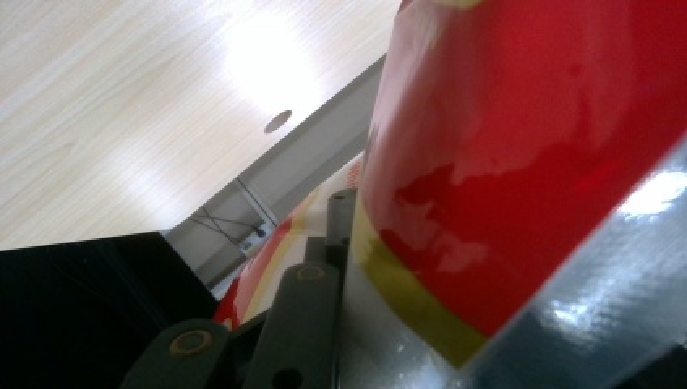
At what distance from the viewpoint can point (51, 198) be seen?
32.2 centimetres

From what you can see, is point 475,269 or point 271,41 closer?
point 475,269

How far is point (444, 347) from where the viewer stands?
6.6 centimetres

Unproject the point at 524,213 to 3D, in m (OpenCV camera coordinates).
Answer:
(0.030, 0.003, 0.057)

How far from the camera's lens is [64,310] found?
65.0cm

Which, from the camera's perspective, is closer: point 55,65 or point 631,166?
point 631,166

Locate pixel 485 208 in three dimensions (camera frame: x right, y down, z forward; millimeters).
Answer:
(24, 2, 60)

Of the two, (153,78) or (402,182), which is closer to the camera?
(402,182)

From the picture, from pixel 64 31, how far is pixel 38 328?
0.657 metres

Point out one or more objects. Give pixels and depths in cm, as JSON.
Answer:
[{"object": "red bag", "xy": [520, 154], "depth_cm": 5.7}]

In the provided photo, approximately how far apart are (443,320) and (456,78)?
4.4cm

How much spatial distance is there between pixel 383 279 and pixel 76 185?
365 millimetres

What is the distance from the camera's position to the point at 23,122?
22.6cm

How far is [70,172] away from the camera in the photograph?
307mm

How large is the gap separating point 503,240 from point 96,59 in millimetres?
259

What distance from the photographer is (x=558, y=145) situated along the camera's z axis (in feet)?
0.179

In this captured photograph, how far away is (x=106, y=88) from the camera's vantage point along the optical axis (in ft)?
0.811

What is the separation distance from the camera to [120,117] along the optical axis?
28.6cm
